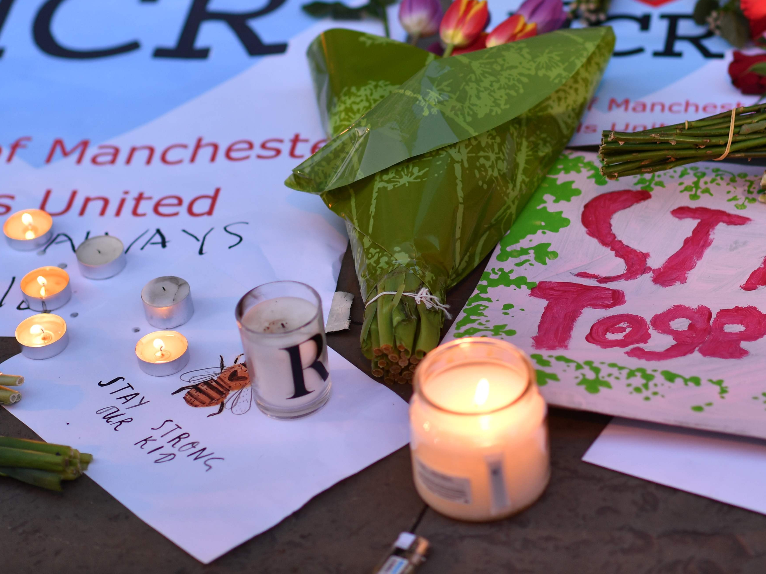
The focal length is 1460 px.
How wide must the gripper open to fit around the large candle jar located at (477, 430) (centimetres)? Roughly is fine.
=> 9cm
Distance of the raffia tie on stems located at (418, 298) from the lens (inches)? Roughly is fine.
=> 43in
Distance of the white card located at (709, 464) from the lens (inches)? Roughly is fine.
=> 40in
